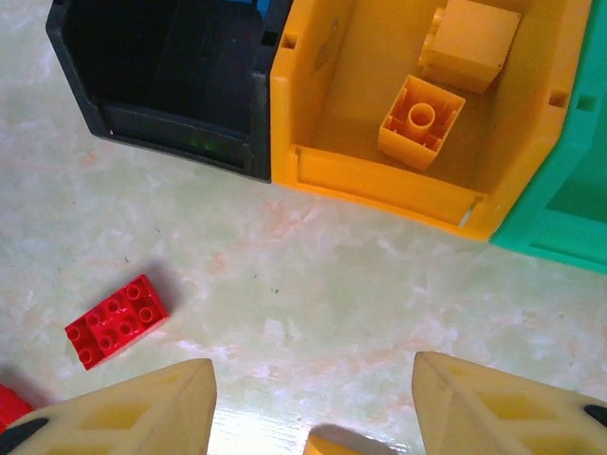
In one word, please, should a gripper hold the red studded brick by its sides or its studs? Sides
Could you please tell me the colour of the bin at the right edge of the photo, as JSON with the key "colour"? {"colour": "green"}
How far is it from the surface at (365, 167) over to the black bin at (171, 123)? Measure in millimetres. 111 mm
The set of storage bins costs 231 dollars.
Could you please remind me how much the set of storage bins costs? 231 dollars
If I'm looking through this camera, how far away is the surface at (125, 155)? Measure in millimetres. 258 mm
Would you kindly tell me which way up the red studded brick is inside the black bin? It's outside the bin, studs up.
